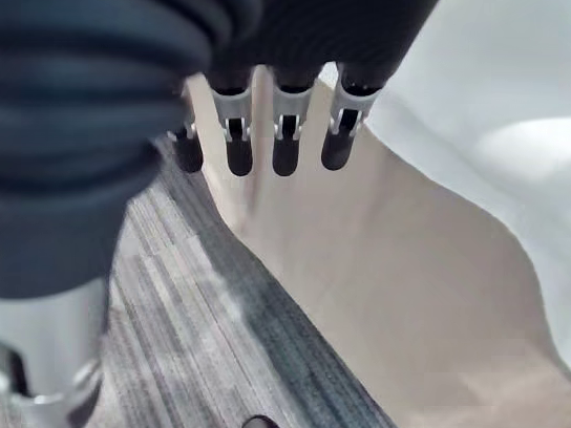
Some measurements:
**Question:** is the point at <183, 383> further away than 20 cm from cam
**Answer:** Yes.

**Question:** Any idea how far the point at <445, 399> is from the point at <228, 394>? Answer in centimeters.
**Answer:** 41.7 cm.

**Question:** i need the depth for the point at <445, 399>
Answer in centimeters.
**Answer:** 18.3 cm.

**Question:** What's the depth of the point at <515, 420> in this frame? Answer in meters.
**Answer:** 0.145 m.

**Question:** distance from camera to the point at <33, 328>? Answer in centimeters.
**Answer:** 8.1 cm.

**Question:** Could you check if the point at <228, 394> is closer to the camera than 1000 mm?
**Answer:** Yes.

